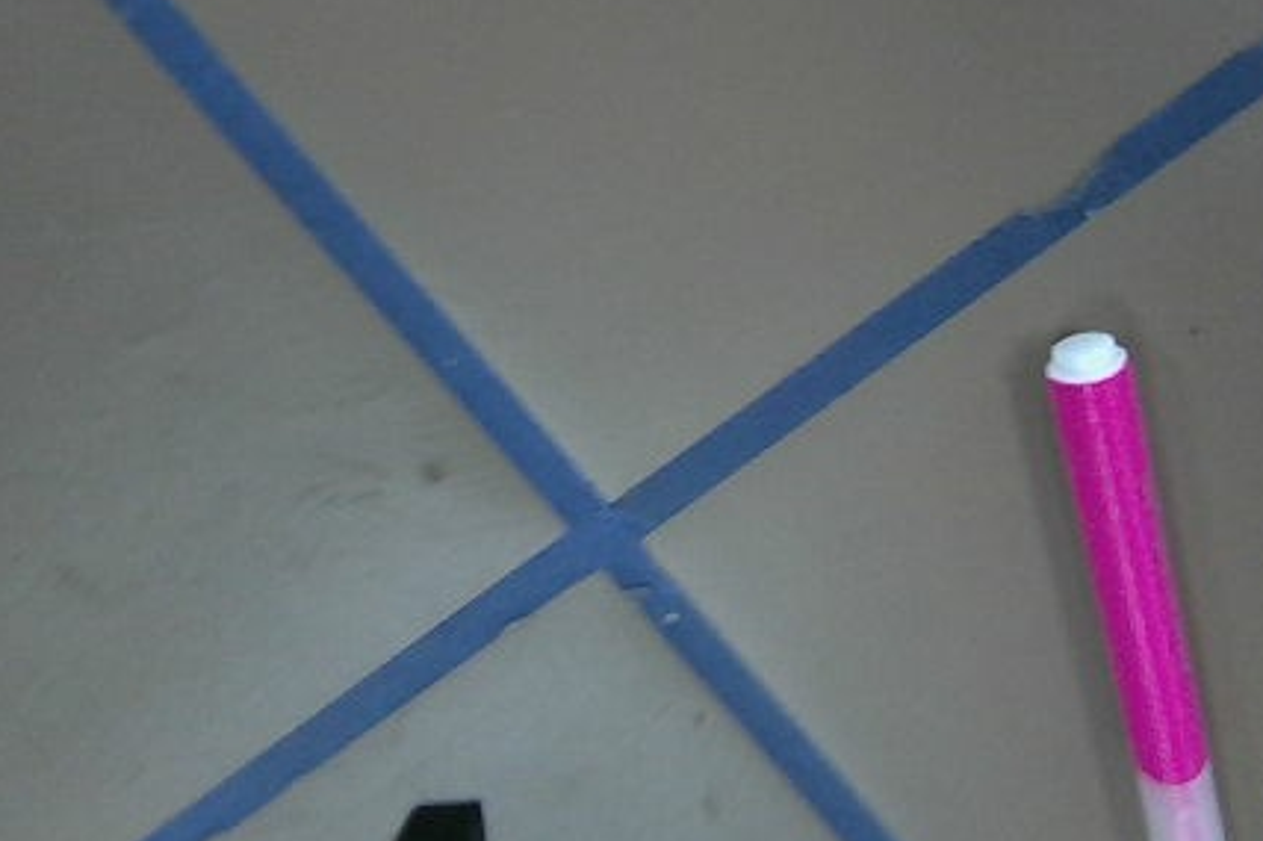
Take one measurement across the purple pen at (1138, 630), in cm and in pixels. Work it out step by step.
Real size ≈ 1.5 cm
Edges: (1107, 637), (1182, 621)
Size in the image = √((1182 - 1107)² + (637 - 621)²) = 77 px
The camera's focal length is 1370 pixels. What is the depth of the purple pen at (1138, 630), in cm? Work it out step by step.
Depth = focal length · real size / size in the image = 1370 · 1.5 / 77 = 26.7 cm
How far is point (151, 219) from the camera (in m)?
0.262
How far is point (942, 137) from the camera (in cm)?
25.8
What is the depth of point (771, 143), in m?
0.258
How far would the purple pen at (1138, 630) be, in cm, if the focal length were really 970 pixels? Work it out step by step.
Depth = focal length · real size / size in the image = 970 · 1.5 / 77 = 18.9 cm
